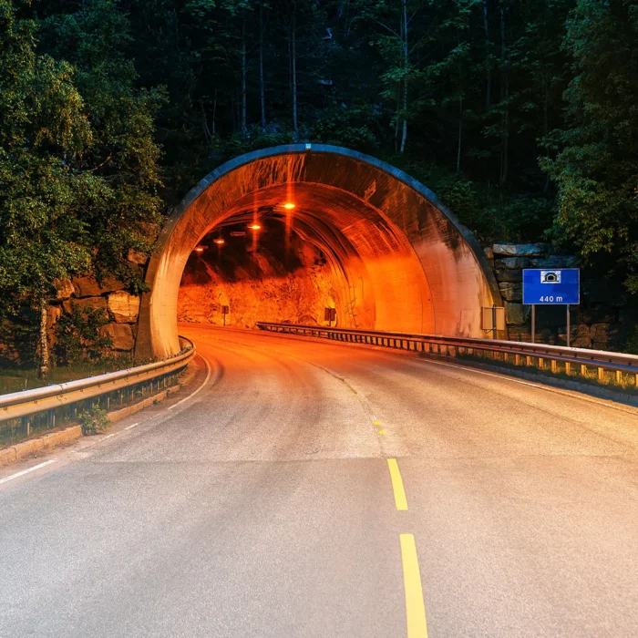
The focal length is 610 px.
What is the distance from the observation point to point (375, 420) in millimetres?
11000

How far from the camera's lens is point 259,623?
3.54 meters

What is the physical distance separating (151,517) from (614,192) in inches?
832

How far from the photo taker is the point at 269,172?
25.8 meters

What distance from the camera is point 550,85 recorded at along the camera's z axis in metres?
32.2

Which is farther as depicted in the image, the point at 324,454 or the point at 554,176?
the point at 554,176

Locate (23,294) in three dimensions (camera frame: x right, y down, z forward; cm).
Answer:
(-719, -59, 1481)

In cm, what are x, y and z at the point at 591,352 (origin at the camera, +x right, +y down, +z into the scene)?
(716, 87, 1598)

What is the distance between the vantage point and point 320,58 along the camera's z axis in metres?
39.5

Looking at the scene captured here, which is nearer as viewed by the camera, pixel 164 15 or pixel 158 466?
pixel 158 466

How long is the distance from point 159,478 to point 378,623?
413 centimetres

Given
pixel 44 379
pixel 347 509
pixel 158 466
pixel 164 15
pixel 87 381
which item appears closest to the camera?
pixel 347 509

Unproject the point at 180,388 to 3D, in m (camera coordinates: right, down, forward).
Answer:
(-3.83, 1.94, 16.91)

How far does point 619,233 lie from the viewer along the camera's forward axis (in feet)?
70.7

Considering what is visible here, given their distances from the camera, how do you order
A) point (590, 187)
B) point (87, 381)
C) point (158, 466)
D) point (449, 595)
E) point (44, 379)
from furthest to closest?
point (590, 187) > point (44, 379) > point (87, 381) > point (158, 466) > point (449, 595)

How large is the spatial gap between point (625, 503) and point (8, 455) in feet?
24.0

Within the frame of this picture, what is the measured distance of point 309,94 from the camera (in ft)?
129

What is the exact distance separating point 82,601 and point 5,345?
16472 millimetres

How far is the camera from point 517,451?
8.20 metres

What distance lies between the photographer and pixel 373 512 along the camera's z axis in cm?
565

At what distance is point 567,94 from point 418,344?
14.0 meters

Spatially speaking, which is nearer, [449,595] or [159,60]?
[449,595]

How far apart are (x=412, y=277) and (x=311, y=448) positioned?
23000 millimetres
